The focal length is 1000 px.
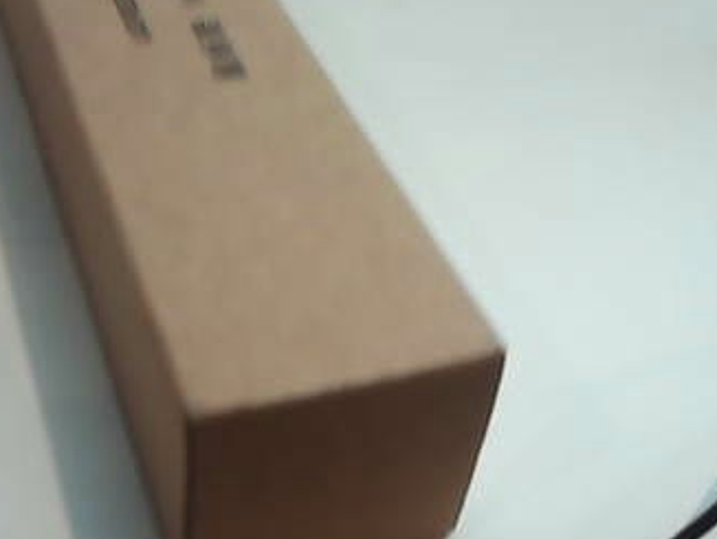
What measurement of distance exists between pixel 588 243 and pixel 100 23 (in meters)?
0.172

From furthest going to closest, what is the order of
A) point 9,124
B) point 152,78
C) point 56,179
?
point 9,124 → point 56,179 → point 152,78

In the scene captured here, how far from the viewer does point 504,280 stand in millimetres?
319

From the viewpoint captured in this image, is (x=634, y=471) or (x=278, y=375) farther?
(x=634, y=471)

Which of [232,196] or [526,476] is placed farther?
[526,476]

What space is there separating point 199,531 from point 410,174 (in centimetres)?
18.4

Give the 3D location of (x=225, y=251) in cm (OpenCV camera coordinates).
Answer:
(-2.8, -0.4, 20.9)

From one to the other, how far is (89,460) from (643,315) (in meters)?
0.175

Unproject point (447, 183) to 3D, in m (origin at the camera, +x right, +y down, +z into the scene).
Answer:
(0.032, -0.030, 0.353)

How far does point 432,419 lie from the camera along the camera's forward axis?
0.204 m

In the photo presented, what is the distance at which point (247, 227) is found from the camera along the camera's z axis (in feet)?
0.707

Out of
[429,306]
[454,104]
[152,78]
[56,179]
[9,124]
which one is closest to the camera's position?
[429,306]

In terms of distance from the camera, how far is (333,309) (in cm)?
20.1

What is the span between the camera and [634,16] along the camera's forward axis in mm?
474

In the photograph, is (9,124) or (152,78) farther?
(9,124)

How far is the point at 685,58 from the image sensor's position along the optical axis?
1.483ft

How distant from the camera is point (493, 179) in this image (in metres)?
0.359

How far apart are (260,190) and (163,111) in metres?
0.036

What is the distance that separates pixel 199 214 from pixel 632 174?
0.696 feet

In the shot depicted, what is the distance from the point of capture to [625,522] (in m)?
0.255

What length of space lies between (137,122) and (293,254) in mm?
56

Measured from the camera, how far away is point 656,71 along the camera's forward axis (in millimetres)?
439

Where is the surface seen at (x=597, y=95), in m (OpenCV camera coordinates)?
(0.100, -0.073, 0.414)
